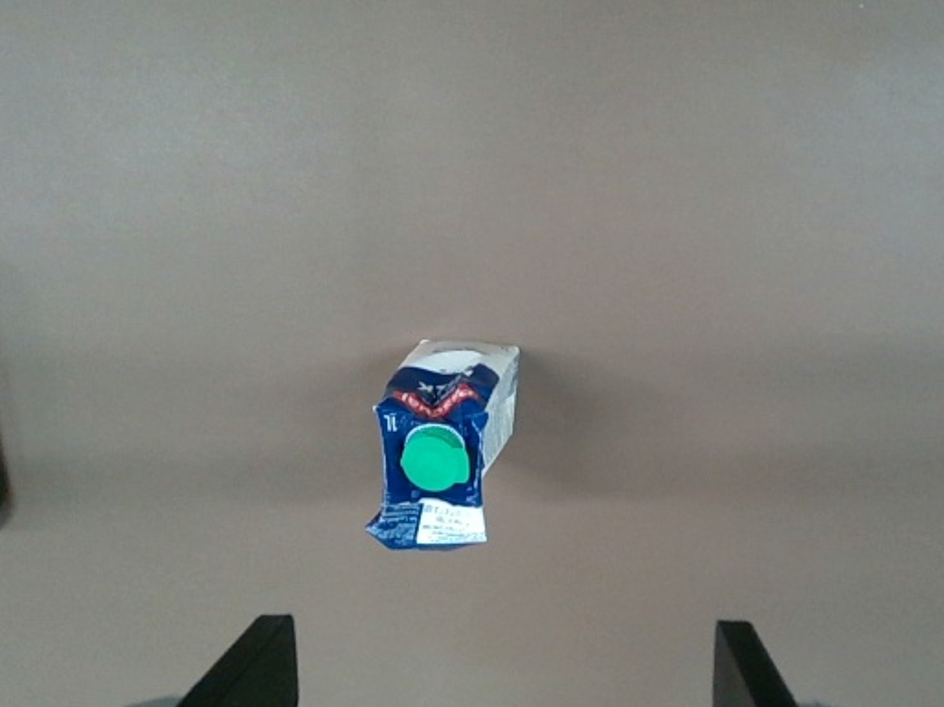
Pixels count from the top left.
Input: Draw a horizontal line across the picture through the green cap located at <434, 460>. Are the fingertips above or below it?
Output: below
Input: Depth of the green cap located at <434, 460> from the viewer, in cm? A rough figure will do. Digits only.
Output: 36
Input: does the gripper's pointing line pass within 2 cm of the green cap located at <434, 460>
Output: no
